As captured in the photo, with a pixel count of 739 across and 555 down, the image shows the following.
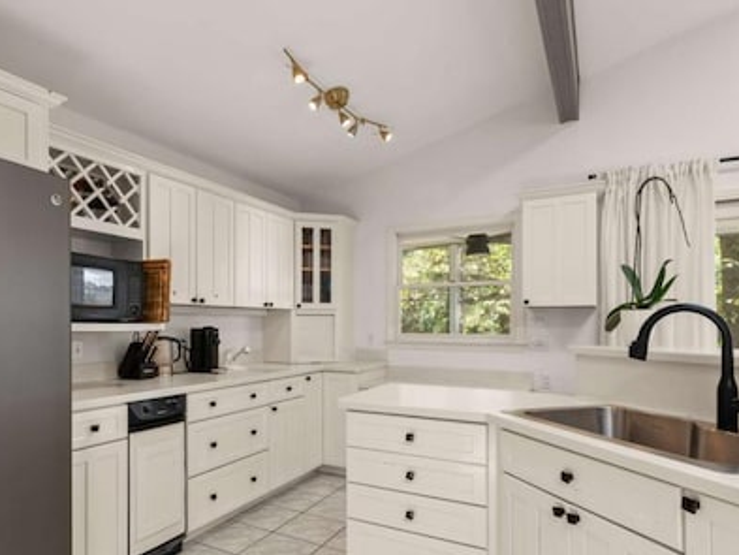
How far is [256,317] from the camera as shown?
4.24m

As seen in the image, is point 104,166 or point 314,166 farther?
point 314,166

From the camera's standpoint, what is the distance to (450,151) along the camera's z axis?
445 centimetres

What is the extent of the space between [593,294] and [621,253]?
0.35 meters

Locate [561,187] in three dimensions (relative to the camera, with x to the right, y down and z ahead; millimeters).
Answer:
(1390, -644, 3854)

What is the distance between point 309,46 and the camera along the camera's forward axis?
2773mm

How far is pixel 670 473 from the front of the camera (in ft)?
4.03

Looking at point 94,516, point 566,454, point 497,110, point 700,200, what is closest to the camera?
point 566,454

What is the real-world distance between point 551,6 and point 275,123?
1.79 metres

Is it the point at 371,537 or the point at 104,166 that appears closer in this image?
the point at 371,537

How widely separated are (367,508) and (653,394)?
126 cm

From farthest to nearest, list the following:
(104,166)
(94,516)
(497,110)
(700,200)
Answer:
(497,110) > (700,200) > (104,166) > (94,516)

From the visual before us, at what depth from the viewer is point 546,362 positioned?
3948mm

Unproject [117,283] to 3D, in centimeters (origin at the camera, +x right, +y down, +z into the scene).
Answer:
(-143, 3, 252)

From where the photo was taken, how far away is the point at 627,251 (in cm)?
368

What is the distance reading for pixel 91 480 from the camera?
1918mm

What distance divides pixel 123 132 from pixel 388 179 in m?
2.38

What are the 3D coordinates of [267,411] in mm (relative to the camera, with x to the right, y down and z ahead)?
(-734, 955, 3216)

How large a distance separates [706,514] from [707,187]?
3029mm

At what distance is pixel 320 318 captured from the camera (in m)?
4.35

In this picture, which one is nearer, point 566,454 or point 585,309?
point 566,454

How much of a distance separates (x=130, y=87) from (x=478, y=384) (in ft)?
10.9

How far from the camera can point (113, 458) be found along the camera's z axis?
6.69 feet
